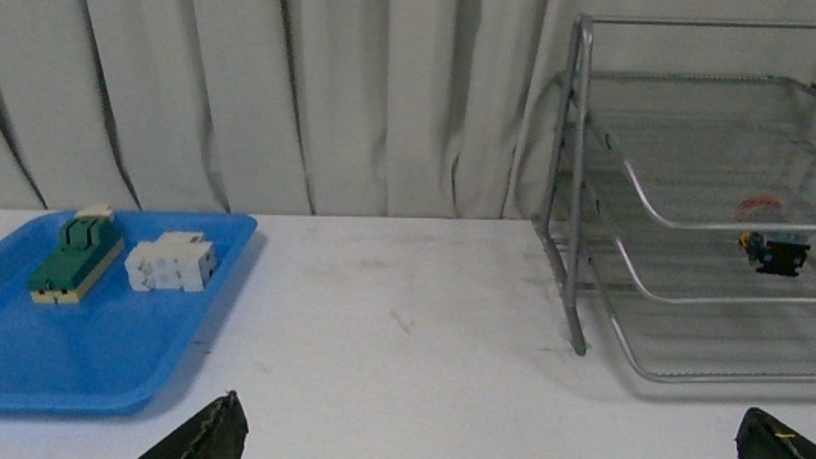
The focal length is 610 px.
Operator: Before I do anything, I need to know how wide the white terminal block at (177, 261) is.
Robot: 84 mm.
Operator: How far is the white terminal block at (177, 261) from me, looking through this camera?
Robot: 586 mm.
